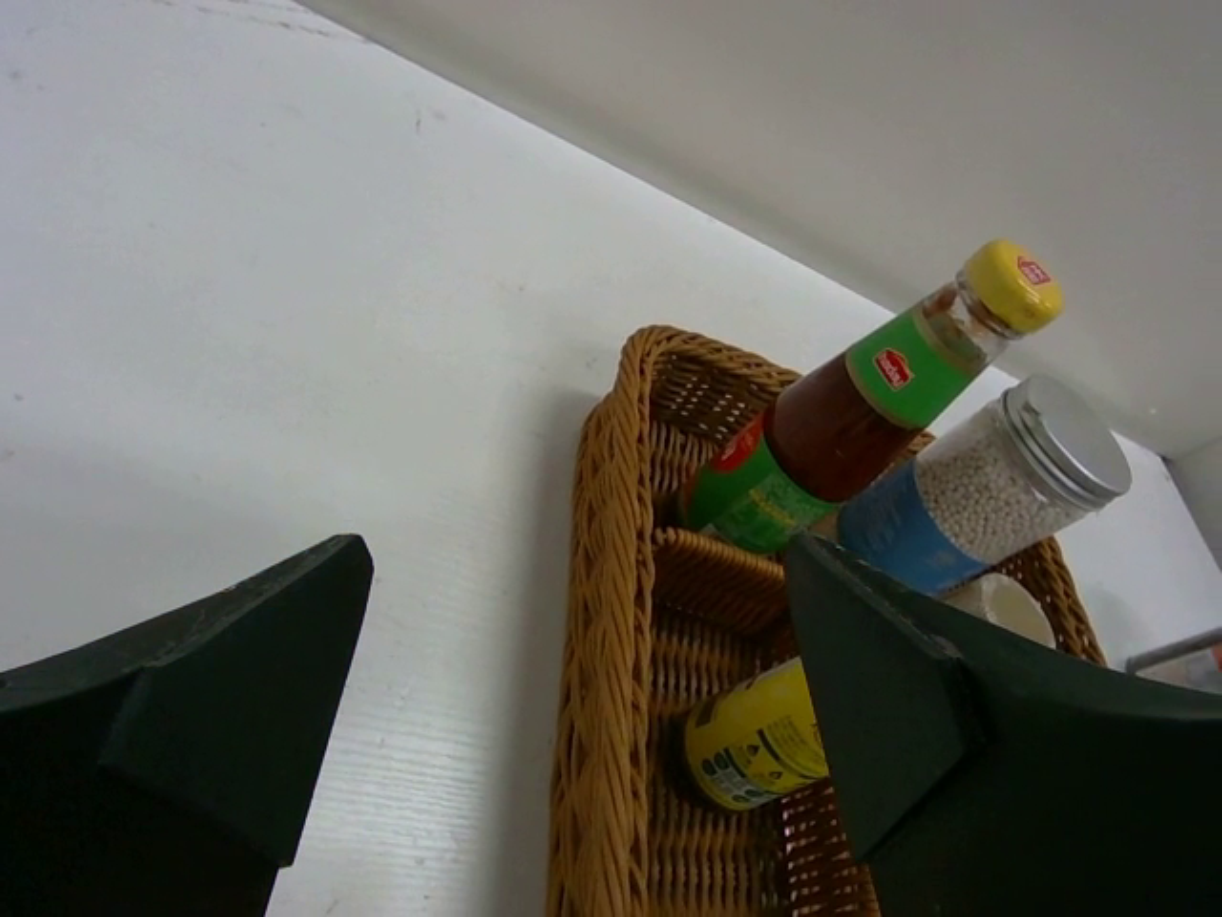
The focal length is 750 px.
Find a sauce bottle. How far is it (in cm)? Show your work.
Location: (833, 430)
Edge pixels: (831, 360), (906, 444)
Size in pixels = √((906 - 831)² + (444 - 360)²) = 113 px
Actual size ≈ 4.2 cm
Depth = focal length × actual size / size in pixels = 750 × 4.2 / 113 = 27.9 cm
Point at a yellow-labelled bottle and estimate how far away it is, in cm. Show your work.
Location: (749, 744)
Edge pixels: (730, 690), (777, 797)
Size in pixels = √((777 - 730)² + (797 - 690)²) = 117 px
Actual size ≈ 4.0 cm
Depth = focal length × actual size / size in pixels = 750 × 4.0 / 117 = 25.6 cm
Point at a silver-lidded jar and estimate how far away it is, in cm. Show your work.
Location: (1033, 463)
Edge pixels: (943, 437), (1017, 549)
Size in pixels = √((1017 - 943)² + (549 - 437)²) = 134 px
Actual size ≈ 5.5 cm
Depth = focal length × actual size / size in pixels = 750 × 5.5 / 134 = 30.8 cm
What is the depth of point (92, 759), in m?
0.070
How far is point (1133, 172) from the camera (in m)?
0.557
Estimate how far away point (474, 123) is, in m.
0.491
